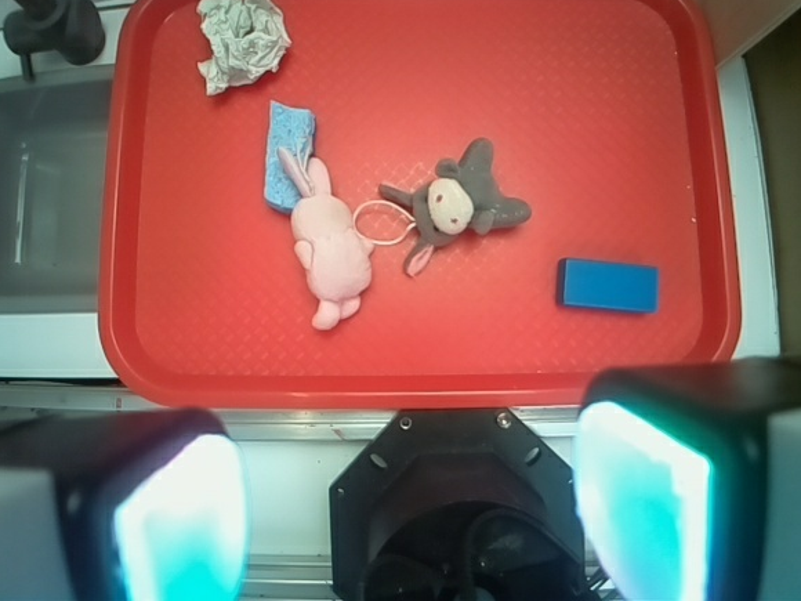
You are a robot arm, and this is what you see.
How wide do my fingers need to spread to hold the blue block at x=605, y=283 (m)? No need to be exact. 0.03
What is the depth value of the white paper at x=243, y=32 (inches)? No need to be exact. 12
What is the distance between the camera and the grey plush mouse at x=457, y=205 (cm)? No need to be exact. 27
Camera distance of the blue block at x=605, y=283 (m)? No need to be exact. 0.29
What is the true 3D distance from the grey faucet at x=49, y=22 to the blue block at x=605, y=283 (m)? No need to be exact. 0.42
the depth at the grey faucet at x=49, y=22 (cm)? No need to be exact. 29
